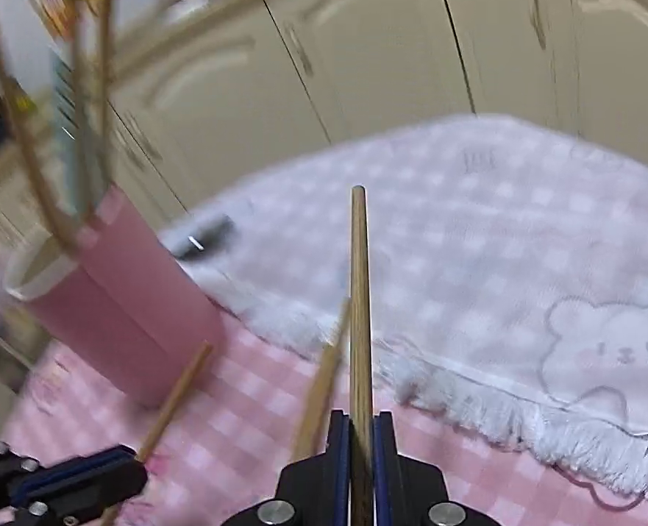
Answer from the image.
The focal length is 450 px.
Q1. What margin of depth does the point at <630, 211> have over the point at <301, 508>? I need it in inches.
A1. 5.0

Q2. Estimate depth: the point at <92, 374>. I need it in inches.
A2. 11.8

Q3. At what distance from the camera does the point at <395, 238> appear? I need it in inches.
A3. 10.3

Q4. Let me know the depth of the point at <372, 111>. I need it in inches.
A4. 46.7

Q5. how far is it the point at <141, 310> to the point at <308, 509>
I need it in inches.
A5. 6.4

Q6. How far does the camera sit from the point at <308, 509>? I need it in inches.
A6. 3.0

